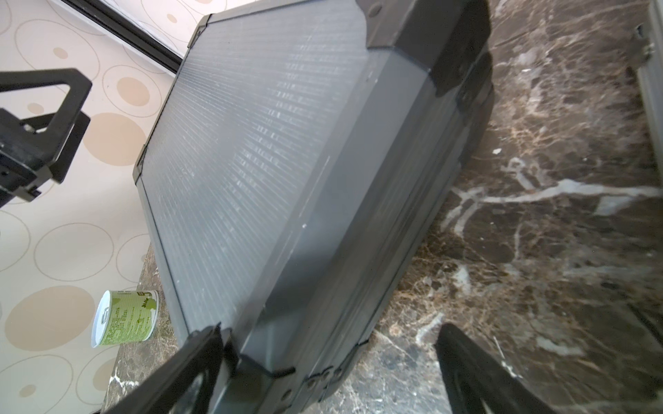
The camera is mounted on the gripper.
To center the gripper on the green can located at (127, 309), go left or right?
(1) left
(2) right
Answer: 1
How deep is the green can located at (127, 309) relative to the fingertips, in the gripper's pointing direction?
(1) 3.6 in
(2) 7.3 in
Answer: 2
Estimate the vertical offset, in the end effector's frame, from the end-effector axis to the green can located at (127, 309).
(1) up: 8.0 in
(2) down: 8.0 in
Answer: 2
